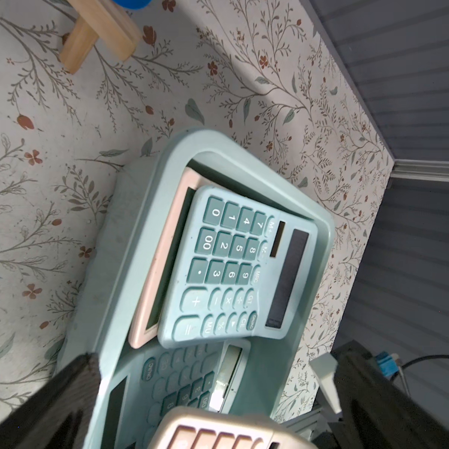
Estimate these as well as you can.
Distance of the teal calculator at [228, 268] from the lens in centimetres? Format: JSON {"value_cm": 20.3}
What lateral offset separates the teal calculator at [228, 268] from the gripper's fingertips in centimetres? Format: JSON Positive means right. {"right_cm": 1.2}
